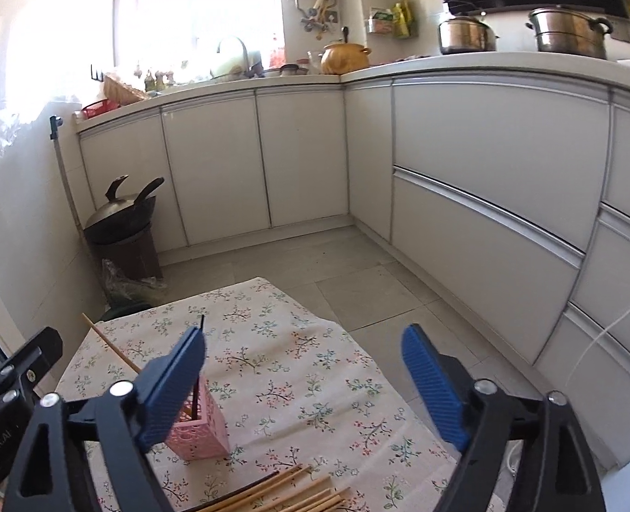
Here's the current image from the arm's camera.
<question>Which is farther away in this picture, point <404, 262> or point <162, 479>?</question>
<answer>Point <404, 262></answer>
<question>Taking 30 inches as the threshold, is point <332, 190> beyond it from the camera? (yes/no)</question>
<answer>Yes</answer>
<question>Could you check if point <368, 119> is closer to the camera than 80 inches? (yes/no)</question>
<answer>Yes</answer>
